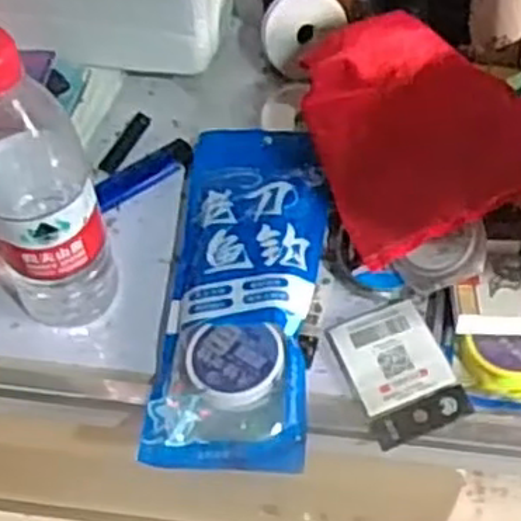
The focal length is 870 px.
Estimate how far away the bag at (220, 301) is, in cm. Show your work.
Opposite edges: (254, 129), (220, 471)
Real span ≈ 22.2 cm
Span in the image = √((254 - 220)² + (471 - 129)²) = 344 px
Depth = focal length · real span / span in the image = 870 · 22.2 / 344 = 56.1 cm
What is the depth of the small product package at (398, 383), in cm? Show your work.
Opposite edges: (369, 311), (430, 433)
Real span ≈ 8.5 cm
Span in the image = √((430 - 369)² + (433 - 311)²) = 136 px
Depth = focal length · real span / span in the image = 870 · 8.5 / 136 = 54.4 cm
